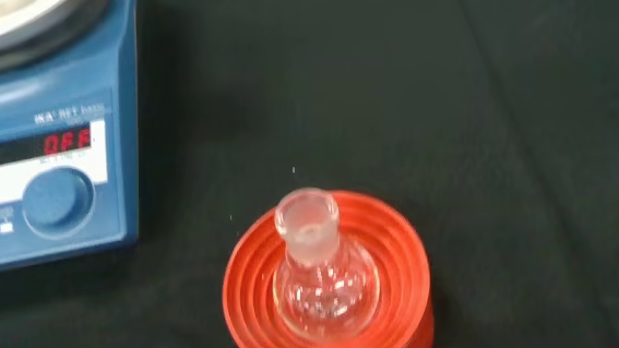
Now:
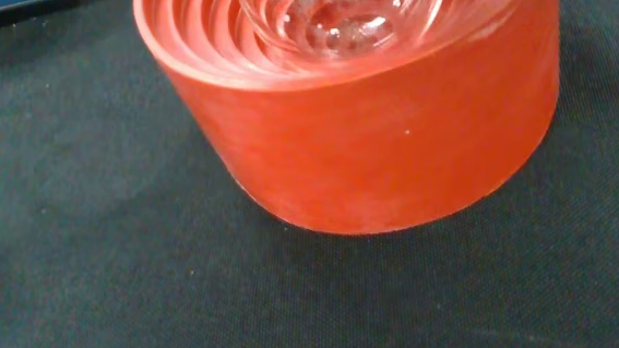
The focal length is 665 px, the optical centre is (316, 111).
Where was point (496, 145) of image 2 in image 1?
out of view
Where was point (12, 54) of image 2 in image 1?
[99, 285]
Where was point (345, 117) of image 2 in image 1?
out of view
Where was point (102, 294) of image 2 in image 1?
out of view
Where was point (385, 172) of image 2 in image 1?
out of view
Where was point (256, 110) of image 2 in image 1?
out of view
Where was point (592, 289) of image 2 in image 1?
out of view
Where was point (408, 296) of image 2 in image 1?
out of view
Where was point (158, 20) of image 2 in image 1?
[238, 324]
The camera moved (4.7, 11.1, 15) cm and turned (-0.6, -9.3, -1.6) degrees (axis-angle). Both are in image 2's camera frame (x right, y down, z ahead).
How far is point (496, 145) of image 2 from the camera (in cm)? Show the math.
Match in image 1: out of view, so can't triangulate
Depth by eye: about 14.1 cm
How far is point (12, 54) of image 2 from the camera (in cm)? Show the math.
Match in image 1: (99, 285)
Lens distortion: small
With the camera's turn undone = (99, 285) rotated by (0.6, 9.3, 1.6) degrees = (209, 267)
Parallax in y = 267 - 54 = 213 px
Pixels from centre = 267 - 111 = 156 px
Depth = (focal length * move down - pixels from centre * move ahead) / parallax = (665 * 11.1 - 156 * 15) / 213 = (7381.5 - 2340) / 213 = 5041.5 / 213 = 23.7 cm
